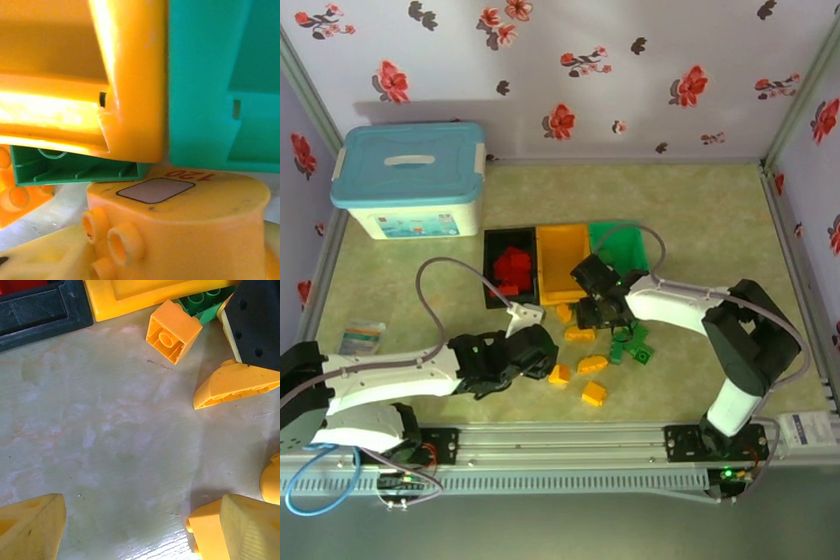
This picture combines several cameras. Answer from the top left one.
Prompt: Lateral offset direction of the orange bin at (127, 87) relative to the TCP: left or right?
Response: left

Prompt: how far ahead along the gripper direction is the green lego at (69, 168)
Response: around 0.010 metres

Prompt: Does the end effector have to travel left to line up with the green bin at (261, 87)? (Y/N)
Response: N

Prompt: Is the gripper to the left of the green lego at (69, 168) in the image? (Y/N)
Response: N

